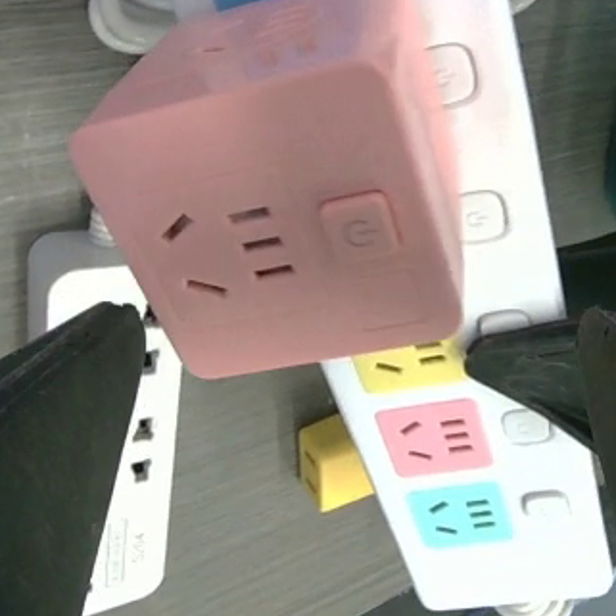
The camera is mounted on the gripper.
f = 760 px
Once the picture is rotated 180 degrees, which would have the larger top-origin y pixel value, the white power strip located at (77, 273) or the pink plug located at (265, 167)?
The pink plug.
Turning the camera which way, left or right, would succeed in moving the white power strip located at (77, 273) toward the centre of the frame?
Left.
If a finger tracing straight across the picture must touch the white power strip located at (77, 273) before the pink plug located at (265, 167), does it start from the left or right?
Left.
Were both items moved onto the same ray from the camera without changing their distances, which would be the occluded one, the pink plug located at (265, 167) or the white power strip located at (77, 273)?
The white power strip.
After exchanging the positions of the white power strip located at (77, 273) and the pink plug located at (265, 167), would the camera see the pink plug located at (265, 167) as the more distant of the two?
Yes.
